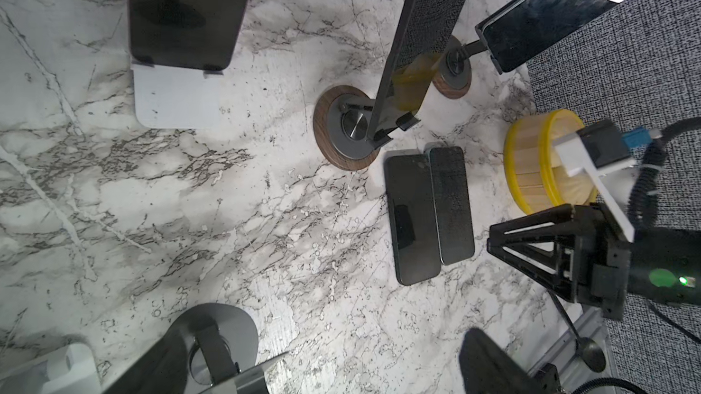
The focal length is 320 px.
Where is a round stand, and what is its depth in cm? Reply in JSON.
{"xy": [338, 124], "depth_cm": 35.1}
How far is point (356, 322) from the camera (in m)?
0.35
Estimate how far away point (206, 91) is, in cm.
28.8
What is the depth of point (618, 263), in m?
0.25
